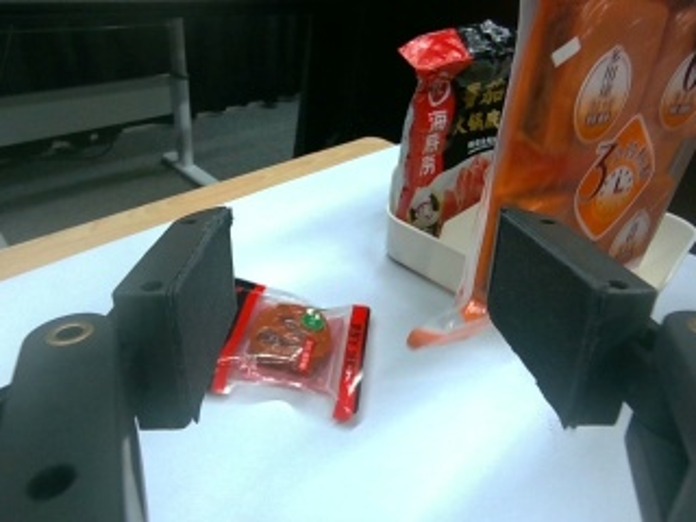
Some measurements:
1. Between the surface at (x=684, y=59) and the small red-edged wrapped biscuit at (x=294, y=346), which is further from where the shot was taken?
Looks like the small red-edged wrapped biscuit at (x=294, y=346).
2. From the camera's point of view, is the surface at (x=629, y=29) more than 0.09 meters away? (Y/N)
Y
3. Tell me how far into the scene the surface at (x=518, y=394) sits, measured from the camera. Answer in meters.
Looks like 0.347 meters.
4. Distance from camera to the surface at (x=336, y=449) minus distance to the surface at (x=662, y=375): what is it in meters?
By about 0.225 meters.
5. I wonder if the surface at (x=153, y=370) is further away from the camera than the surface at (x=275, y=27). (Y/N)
N
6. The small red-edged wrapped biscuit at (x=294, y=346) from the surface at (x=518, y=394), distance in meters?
Straight line: 0.167 meters.
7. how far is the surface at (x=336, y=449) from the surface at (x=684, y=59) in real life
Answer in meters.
roughly 0.270 meters
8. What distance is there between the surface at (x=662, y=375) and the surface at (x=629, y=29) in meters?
approx 0.171 meters
